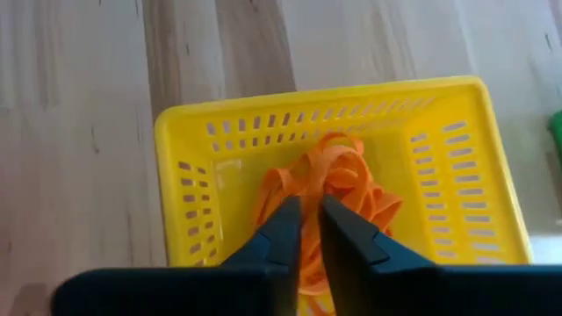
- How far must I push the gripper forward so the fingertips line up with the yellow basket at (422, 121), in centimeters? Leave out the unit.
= 6.8
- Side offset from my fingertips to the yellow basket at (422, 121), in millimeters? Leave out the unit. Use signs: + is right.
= 70
